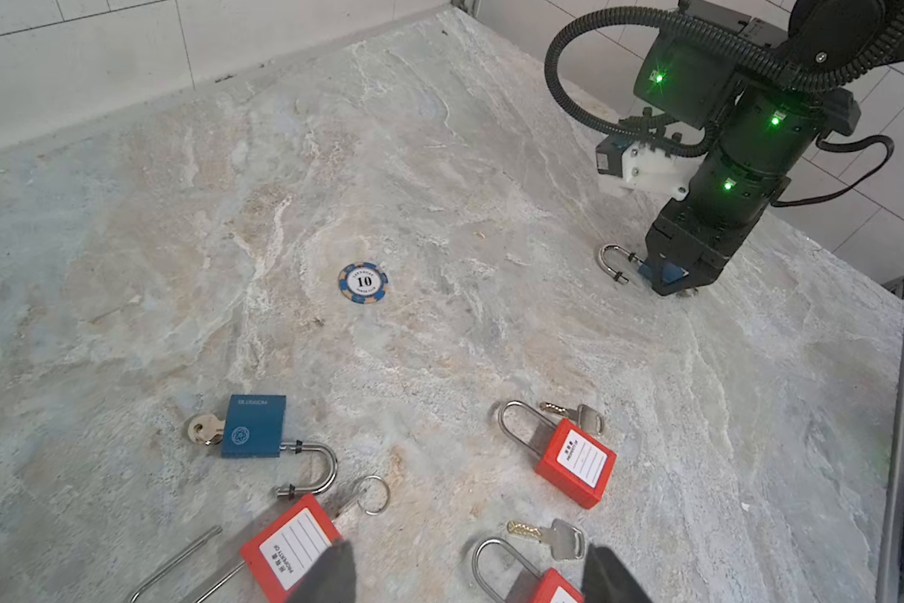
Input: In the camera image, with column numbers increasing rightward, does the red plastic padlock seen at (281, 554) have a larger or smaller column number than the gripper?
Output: smaller
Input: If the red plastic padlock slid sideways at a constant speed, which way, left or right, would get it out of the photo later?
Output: right
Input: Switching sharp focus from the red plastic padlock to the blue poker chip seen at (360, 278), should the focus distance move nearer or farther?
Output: farther
